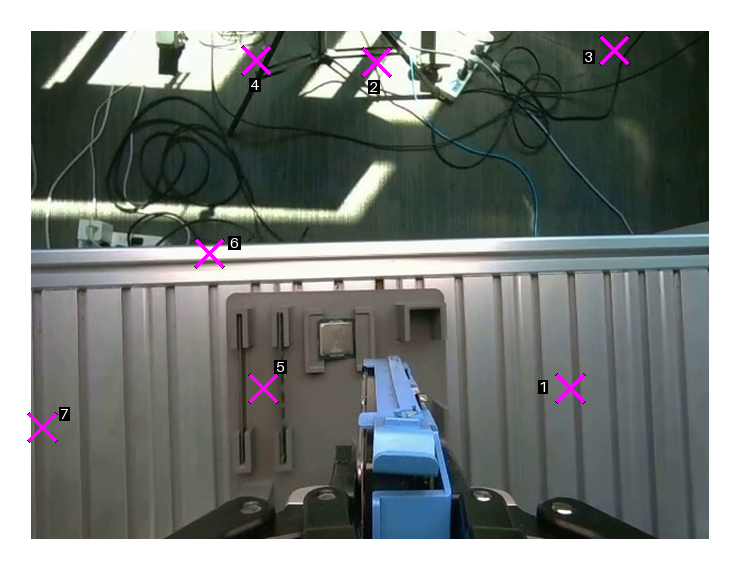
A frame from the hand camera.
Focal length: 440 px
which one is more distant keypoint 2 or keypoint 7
keypoint 2
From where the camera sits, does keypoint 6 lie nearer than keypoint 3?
yep
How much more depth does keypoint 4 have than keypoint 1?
32.5 in
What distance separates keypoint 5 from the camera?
16.0 in
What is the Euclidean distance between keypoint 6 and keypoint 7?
8.7 in
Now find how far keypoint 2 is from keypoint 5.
46.4 in
